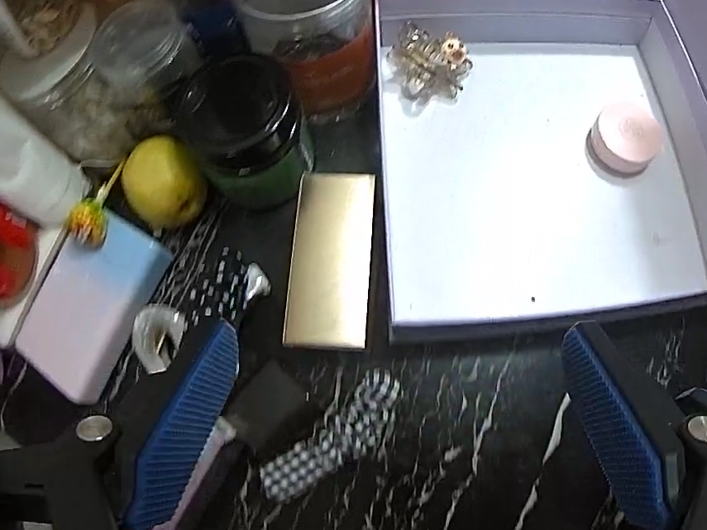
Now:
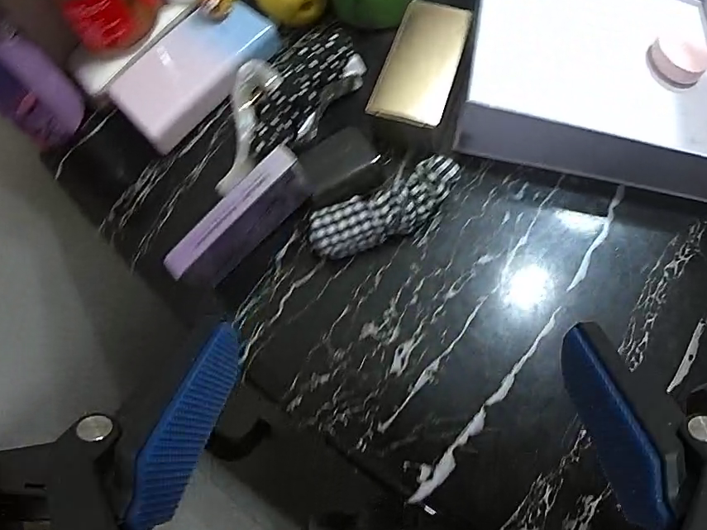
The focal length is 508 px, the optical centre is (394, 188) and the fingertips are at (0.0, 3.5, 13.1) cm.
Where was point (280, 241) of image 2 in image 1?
[237, 483]
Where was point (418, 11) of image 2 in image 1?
[312, 191]
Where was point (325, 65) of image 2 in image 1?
[224, 292]
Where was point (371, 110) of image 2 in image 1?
[288, 341]
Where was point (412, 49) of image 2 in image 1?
[314, 248]
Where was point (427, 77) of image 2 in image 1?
[339, 285]
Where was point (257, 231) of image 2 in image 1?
[212, 485]
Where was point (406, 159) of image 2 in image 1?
[340, 368]
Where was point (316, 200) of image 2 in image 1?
[257, 453]
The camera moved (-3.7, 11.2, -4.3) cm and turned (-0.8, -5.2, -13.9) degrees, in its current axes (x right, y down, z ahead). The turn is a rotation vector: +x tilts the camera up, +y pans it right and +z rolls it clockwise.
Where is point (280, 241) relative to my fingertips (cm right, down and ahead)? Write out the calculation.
In image 1: (237, 483)
Lens distortion: too large to triangulate
Depth by eye ~ 31.0 cm
Right of the camera ~ -7.1 cm
Down from the camera ~ 3.3 cm
From the fingertips = (right, down, depth) - fingertips = (-7.1, 3.3, 31.0) - (0.0, 3.5, 13.1) = (-7.1, -0.2, 17.9) cm
Between the fingers? no
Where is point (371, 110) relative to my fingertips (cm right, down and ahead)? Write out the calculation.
In image 1: (288, 341)
Lens distortion: small
With the camera's turn undone = (288, 341) rotated by (0.8, 5.2, 13.9) degrees = (303, 307)
Parallax in y = 307 - 110 = 197 px
Pixels from centre = 307 - 188 = 119 px
Depth = (focal length * move down - pixels from centre * move ahead) / parallax = (508 * 11.2 - 119 * (-4.3)) / 197 = (5689.6 - (-511.7)) / 197 = 6201.3 / 197 = 31.5 cm
Right of the camera = (x - centre x) * depth / focal length = (371 - 394) * 31.5 / 508 = -1.4 cm
Down from the camera = (y - centre y) * depth / focal length = (110 - 188) * 31.5 / 508 = -4.8 cm
From the fingertips = (right, down, depth) - fingertips = (-1.4, -4.8, 31.5) - (0.0, 3.5, 13.1) = (-1.4, -8.3, 18.4) cm
Between the fingers? no
